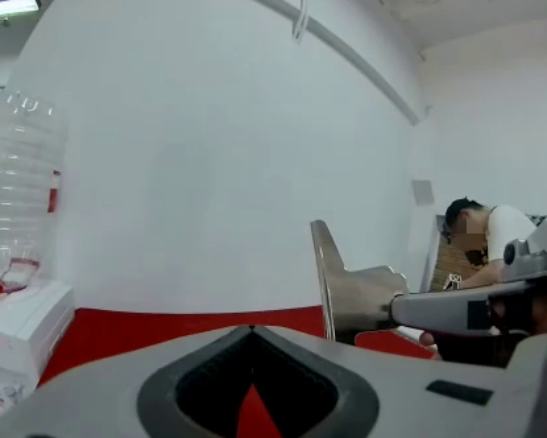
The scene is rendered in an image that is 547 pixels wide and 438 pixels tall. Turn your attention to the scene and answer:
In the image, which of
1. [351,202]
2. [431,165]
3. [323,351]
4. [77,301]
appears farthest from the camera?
[431,165]

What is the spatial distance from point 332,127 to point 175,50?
0.761m

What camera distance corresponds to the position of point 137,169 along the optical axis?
52.2cm

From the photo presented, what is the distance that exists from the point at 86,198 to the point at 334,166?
1.010 metres

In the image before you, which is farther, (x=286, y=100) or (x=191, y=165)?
(x=286, y=100)

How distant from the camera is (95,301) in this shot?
1.506ft

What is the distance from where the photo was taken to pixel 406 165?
1.415 meters

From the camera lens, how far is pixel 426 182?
1.433 m

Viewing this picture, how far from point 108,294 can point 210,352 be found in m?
0.672

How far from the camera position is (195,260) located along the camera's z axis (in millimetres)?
636

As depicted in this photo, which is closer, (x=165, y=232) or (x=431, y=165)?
(x=165, y=232)

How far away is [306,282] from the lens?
2.994ft

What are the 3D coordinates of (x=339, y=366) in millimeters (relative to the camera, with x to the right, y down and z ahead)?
(24, 51, 59)

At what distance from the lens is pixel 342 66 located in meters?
0.984

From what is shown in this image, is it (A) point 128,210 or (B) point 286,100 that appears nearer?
(A) point 128,210

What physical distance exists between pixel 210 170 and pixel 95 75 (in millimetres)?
510

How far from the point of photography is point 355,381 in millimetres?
50

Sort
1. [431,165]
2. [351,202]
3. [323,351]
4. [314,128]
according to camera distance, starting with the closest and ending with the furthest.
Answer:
1. [323,351]
2. [314,128]
3. [351,202]
4. [431,165]

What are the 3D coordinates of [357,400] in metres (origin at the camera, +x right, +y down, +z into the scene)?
(0.025, 0.050, 0.042)

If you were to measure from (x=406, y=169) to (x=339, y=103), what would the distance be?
845 mm

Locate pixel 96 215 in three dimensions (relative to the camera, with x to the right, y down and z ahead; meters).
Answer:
(-0.522, -0.017, 0.462)

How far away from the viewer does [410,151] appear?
145.8cm

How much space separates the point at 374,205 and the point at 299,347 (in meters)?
1.266
